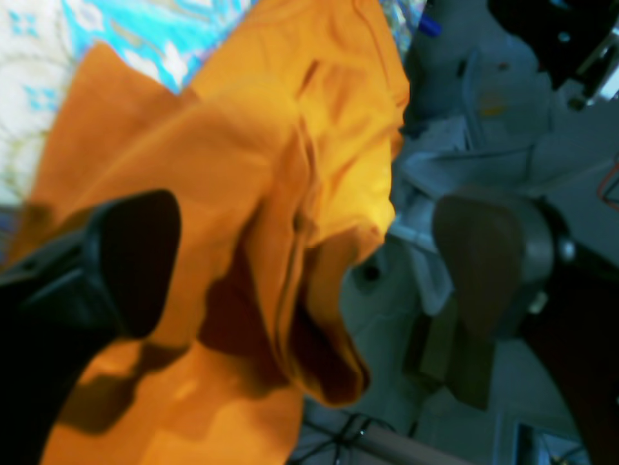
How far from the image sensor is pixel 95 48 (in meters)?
0.149

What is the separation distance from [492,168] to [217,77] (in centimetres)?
108.0

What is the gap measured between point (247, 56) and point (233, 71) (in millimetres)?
13

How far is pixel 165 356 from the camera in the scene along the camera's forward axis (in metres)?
0.155

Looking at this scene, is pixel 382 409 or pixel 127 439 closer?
pixel 127 439

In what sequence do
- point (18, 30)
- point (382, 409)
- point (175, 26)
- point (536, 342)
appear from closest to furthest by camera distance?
point (536, 342)
point (18, 30)
point (175, 26)
point (382, 409)

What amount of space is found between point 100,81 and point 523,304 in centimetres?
17.1

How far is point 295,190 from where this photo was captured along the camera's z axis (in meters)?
0.154

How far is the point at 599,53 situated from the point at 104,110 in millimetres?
295

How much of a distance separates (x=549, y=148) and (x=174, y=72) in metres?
1.071

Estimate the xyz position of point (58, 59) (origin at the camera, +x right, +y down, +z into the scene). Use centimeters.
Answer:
(-9.9, -6.8, 14.2)

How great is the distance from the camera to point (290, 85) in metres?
0.226

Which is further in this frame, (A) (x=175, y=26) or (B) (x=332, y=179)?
(B) (x=332, y=179)

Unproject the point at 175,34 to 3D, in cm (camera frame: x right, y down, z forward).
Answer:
(-6.7, -9.8, 17.8)

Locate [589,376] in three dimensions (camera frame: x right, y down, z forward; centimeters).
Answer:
(4.9, 2.5, 5.8)

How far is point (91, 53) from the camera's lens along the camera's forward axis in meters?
0.148

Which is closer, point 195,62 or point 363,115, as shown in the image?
point 195,62

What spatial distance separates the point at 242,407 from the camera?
0.575 feet

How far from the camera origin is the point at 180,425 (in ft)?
0.533

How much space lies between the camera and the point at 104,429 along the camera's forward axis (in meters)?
0.139

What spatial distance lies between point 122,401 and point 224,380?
4.5 cm

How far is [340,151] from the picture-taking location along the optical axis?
9.06 inches

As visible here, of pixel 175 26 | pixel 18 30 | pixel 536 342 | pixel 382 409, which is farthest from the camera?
pixel 382 409
